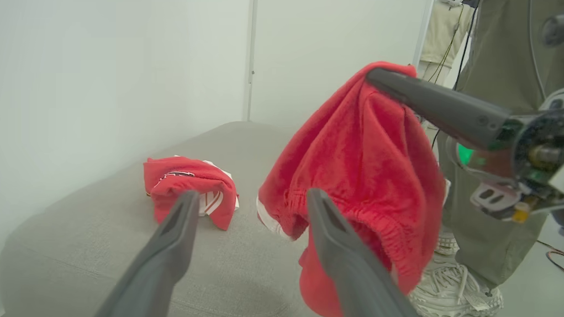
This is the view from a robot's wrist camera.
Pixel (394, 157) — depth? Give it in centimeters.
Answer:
18 cm
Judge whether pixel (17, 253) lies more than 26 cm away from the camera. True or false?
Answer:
true
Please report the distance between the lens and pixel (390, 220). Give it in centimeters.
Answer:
18 cm
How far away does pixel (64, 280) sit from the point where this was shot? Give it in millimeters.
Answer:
364 mm
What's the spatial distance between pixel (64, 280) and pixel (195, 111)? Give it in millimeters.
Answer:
965 mm
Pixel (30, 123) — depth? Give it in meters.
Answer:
0.56 m
